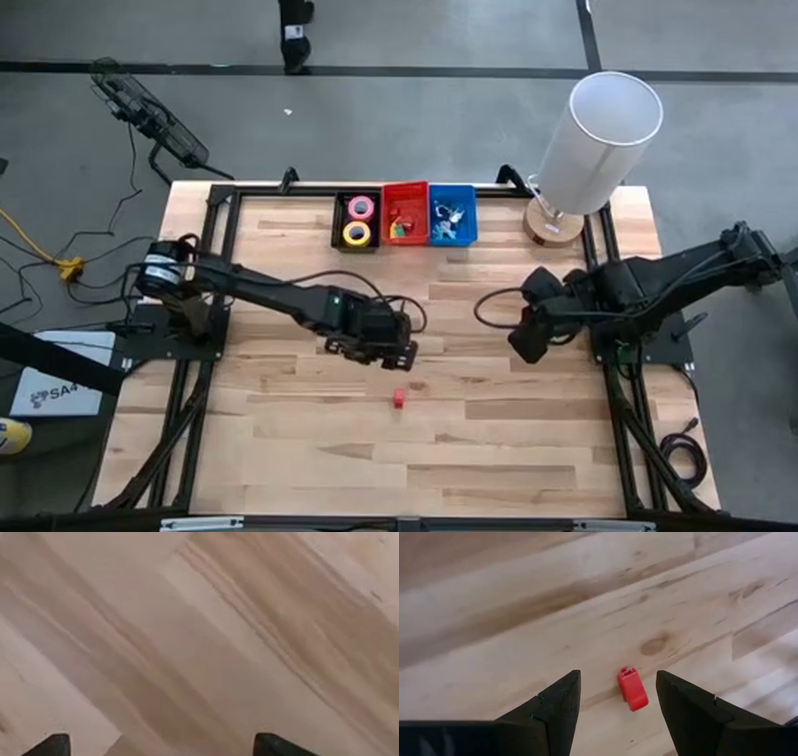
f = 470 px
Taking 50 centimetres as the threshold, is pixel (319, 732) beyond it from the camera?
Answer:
no
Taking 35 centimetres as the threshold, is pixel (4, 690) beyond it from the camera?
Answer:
no
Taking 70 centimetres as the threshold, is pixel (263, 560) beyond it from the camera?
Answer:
no
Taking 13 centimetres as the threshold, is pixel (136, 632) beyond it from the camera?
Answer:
yes
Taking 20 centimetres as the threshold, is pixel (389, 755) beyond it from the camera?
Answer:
yes
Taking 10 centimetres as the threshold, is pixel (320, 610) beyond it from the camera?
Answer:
yes
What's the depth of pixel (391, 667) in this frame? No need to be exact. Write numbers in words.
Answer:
thirty-one centimetres
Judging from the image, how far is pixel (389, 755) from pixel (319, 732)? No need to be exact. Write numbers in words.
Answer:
five centimetres
